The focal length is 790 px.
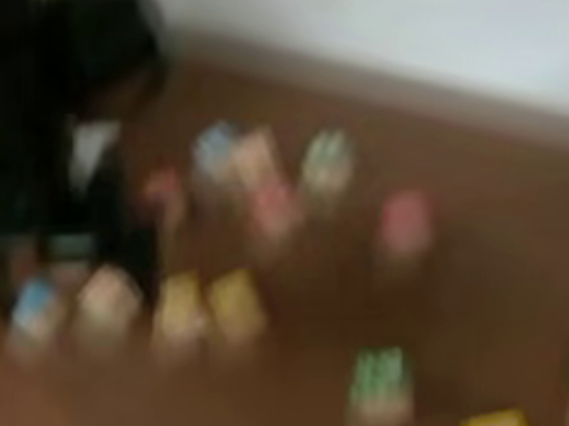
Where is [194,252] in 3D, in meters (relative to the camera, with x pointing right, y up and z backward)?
(-0.078, -0.035, -0.671)

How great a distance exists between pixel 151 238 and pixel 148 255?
0.040 ft

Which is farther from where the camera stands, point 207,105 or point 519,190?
point 207,105

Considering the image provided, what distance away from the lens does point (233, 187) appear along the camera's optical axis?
71.6cm

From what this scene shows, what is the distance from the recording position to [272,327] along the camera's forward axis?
588 millimetres

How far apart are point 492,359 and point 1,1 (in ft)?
1.22

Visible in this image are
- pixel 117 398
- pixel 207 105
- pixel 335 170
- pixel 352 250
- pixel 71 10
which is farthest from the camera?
pixel 207 105

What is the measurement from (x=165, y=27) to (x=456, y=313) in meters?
0.59

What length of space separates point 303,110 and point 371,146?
0.321 ft

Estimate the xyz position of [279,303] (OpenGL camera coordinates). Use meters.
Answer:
(-0.005, -0.070, -0.605)

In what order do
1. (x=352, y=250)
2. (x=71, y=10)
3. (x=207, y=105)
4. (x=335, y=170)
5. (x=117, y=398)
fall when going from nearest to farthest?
(x=71, y=10), (x=117, y=398), (x=352, y=250), (x=335, y=170), (x=207, y=105)

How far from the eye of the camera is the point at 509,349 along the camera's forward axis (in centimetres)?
52.8

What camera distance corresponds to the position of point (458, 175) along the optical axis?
0.66 meters

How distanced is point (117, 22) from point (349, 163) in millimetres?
324

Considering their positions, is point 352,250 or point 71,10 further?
point 352,250

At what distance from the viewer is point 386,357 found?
1.673 feet

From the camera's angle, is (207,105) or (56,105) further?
(207,105)

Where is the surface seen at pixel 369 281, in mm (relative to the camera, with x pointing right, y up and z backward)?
(62, -52, -598)

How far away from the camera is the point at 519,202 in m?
0.62

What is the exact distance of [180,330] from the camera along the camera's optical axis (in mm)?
595

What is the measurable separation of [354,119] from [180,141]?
0.18m

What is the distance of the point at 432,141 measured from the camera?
2.283ft

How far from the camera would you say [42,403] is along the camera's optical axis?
587mm
